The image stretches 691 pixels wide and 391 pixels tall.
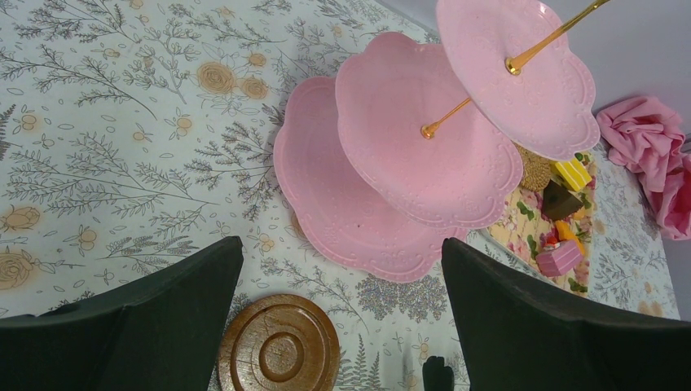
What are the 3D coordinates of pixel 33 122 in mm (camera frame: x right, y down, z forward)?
(-259, -63, 286)

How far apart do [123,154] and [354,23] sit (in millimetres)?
348

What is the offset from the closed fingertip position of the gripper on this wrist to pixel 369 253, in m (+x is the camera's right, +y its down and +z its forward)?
(0.026, 0.040, 0.230)

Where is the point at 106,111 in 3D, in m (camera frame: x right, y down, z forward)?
(-0.218, -0.080, 0.314)

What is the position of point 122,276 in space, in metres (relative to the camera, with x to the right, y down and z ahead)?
(-0.182, 0.063, 0.282)

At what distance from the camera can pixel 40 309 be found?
0.833ft

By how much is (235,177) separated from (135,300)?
0.915 feet

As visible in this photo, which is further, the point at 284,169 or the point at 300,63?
the point at 300,63

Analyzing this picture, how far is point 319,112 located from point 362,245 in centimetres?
15.8

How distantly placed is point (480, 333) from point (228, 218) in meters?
0.274

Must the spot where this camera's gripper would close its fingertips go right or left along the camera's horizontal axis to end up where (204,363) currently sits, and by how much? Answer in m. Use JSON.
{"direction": "left", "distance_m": 0.044}

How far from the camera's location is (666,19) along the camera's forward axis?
515 mm

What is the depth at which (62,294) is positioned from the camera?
262 mm

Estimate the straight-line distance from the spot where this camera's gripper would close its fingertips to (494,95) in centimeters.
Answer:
14.9

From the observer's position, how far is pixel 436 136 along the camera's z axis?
33.9cm

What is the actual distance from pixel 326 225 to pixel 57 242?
227 millimetres

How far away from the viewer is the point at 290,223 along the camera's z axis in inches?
14.13

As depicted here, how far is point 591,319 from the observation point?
65mm

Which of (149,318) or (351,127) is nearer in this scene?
(149,318)

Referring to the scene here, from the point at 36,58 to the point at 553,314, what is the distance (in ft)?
1.362

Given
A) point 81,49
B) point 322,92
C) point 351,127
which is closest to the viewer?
point 351,127

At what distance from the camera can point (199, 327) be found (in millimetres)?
106

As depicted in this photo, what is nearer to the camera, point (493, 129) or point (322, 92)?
point (493, 129)

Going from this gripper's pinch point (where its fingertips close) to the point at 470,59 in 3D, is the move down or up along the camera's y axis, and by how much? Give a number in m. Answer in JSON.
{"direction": "up", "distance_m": 0.107}

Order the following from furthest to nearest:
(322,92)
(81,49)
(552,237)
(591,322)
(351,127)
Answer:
1. (552,237)
2. (322,92)
3. (81,49)
4. (351,127)
5. (591,322)

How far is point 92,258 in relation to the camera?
0.908ft

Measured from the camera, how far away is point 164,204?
312mm
